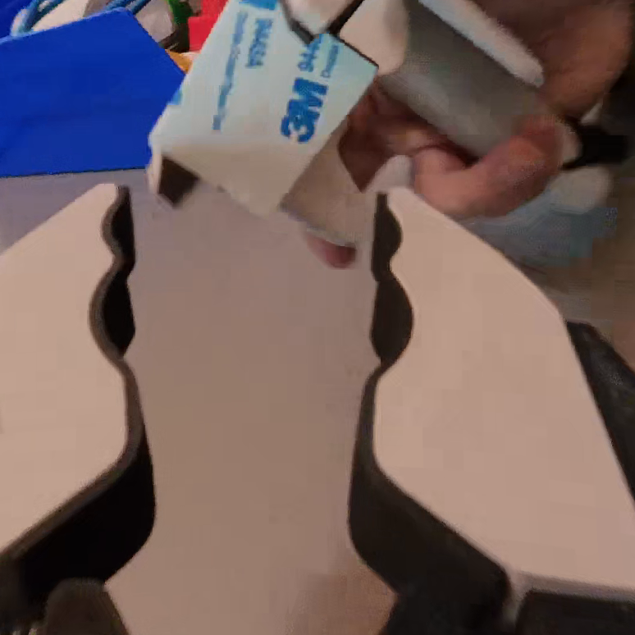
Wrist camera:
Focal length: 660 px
the surface at [517, 465] distance from viewpoint = 3.0 in
straight-line distance the surface at [436, 326] to the surface at [24, 468] = 2.1 in
measured distance the surface at [57, 192] to the surface at [517, 465] = 16.0 in
measured depth of the surface at [57, 192] = 16.5 in
the surface at [436, 326] distance from viewpoint = 3.6 in
distance from camera to the surface at [24, 468] = 2.8 in
measured distance the surface at [582, 37] to the surface at [560, 510] = 7.7 in
less depth (the surface at [582, 37] vs the surface at [560, 510]) = the surface at [560, 510]
